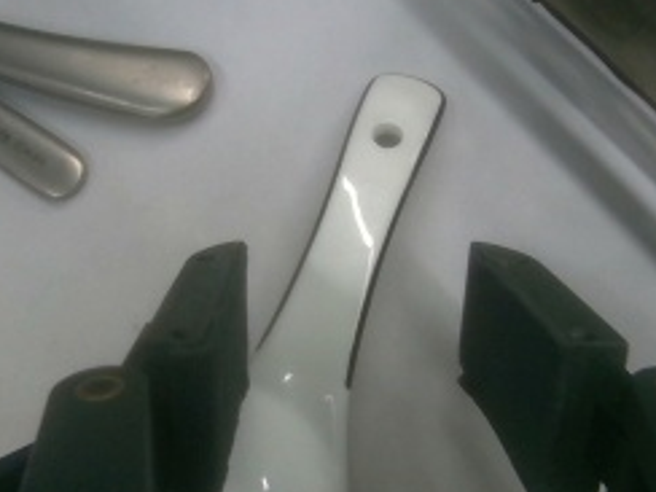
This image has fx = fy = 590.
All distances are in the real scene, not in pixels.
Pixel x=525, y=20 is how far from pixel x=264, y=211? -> distance from pixel x=264, y=211 to pixel x=525, y=20 is roughly 7.5 cm
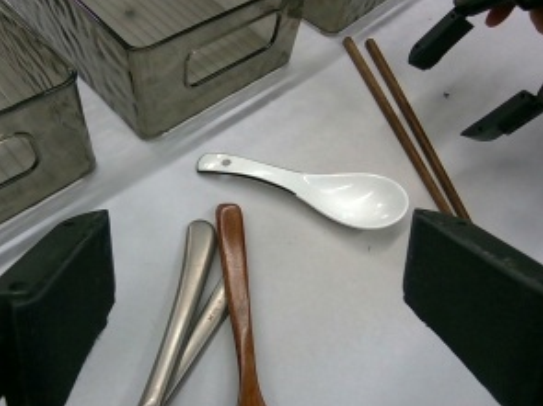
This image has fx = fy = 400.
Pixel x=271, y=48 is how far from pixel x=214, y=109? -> distance from pixel x=214, y=109 to pixel x=271, y=48 is roughly 6.3 cm
